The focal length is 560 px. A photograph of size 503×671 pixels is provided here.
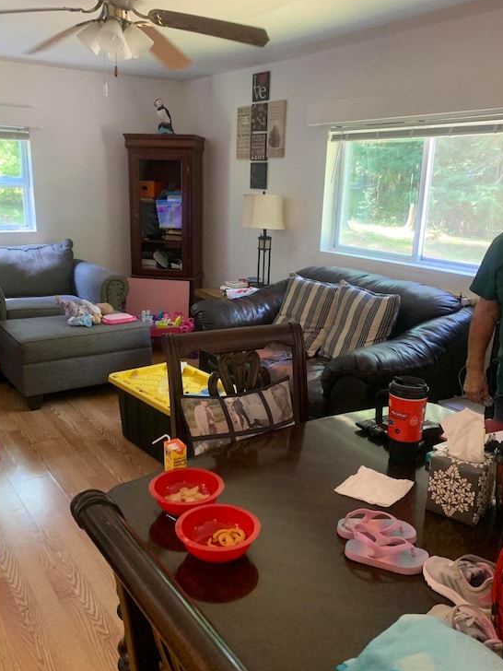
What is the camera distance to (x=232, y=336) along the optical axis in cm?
150

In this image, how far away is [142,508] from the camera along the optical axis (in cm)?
104

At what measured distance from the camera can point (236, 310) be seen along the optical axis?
354 centimetres

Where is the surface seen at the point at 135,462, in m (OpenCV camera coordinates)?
(-0.59, 0.65, 2.84)

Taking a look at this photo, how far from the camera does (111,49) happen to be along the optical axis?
94.8 inches

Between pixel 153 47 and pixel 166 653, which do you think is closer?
pixel 166 653

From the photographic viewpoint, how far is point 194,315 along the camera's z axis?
3.49 m

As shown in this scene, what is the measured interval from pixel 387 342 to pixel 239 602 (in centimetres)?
206

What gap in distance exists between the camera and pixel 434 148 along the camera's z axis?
3337 mm

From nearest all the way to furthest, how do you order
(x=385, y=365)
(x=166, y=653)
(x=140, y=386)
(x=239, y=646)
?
1. (x=166, y=653)
2. (x=239, y=646)
3. (x=385, y=365)
4. (x=140, y=386)

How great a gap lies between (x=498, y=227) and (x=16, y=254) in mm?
3539

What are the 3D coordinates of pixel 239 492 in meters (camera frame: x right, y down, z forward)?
(-0.02, 0.31, 1.11)

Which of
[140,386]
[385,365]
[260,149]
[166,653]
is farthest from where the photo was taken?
[260,149]

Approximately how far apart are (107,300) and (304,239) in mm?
1531

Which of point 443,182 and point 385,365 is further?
point 443,182

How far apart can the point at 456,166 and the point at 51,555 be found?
2.90 meters

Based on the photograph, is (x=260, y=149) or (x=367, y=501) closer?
(x=367, y=501)

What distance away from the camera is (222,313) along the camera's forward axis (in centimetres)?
346

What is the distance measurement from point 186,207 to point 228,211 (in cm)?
37

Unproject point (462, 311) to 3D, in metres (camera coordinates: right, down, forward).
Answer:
(1.12, -0.13, 2.96)

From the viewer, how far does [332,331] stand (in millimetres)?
3247

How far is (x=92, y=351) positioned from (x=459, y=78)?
2668 millimetres

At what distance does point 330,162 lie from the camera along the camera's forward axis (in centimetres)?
388
